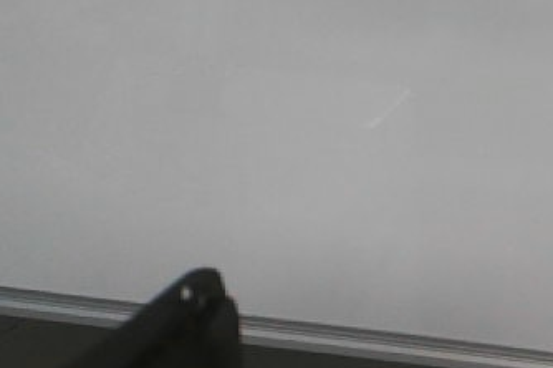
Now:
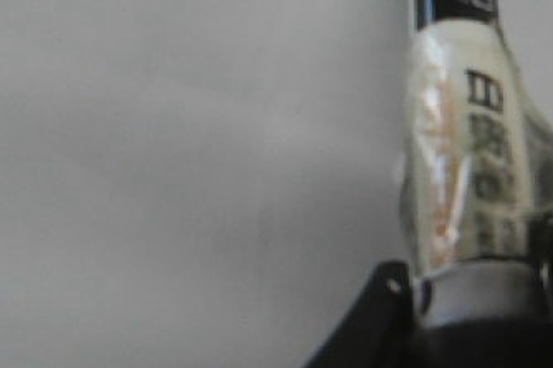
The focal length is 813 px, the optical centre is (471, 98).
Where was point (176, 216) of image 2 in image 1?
out of view
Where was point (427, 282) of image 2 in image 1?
on the gripper
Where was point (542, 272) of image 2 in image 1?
on the gripper
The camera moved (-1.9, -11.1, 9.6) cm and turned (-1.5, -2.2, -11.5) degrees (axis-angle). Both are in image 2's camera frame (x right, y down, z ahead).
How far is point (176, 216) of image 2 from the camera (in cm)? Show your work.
Same point in image 1: out of view, so can't triangulate
Depth by eye: about 22.3 cm
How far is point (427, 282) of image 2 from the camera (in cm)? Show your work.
Same point in image 1: it moves with the camera, so can't triangulate
Depth by eye: about 10.5 cm
